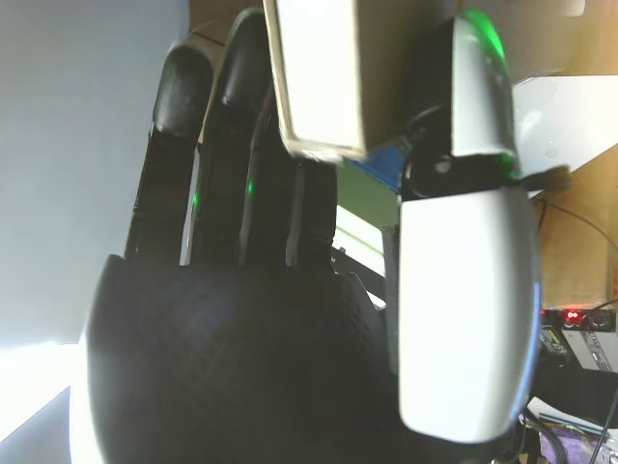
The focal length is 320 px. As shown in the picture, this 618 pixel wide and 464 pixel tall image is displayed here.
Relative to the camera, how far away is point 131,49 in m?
0.257

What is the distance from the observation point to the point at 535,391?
2.930ft

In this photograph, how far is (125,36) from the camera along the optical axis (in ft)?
0.819

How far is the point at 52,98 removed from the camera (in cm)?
23.2

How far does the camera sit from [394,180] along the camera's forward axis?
43.0 cm

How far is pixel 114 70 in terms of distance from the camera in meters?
0.258

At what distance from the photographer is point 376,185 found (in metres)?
0.424

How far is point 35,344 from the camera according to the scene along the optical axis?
301mm
